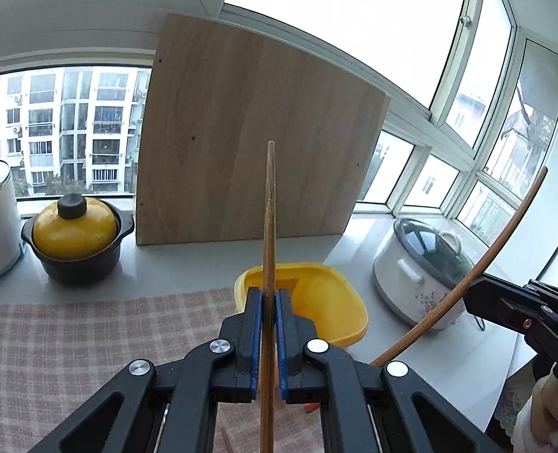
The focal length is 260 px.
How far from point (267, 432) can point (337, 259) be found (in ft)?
1.790

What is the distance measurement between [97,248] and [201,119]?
0.852ft

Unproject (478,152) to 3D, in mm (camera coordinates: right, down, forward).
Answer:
(1207, -447, 1169)

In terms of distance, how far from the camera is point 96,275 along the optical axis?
0.321 m

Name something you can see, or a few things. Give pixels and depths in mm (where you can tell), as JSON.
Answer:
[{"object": "yellow plastic bin", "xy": [329, 296], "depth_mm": 330}, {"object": "pale bamboo chopstick", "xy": [271, 216]}, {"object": "yellow-lidded black pot", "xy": [74, 238], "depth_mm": 277}, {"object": "wooden board", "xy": [248, 132], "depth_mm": 442}, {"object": "flowered rice cooker", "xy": [421, 267], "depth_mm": 432}, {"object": "checked cloth", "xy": [76, 342], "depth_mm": 239}]

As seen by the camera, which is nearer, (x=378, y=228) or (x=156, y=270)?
(x=156, y=270)

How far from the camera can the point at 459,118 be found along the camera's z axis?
0.949 meters

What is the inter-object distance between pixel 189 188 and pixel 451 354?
67.6cm

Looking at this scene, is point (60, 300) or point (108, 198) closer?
point (60, 300)

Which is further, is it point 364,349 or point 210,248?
point 210,248

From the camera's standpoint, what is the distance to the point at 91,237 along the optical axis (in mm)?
296

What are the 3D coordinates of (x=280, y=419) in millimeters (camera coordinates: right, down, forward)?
(6, 247, 264)

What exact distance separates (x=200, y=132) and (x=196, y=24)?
0.187m

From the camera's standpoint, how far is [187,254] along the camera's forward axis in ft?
1.529

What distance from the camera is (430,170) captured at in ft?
3.668

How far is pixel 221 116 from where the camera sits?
40.2cm

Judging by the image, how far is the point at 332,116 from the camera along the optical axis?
51.6cm

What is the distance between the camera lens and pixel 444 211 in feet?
4.672
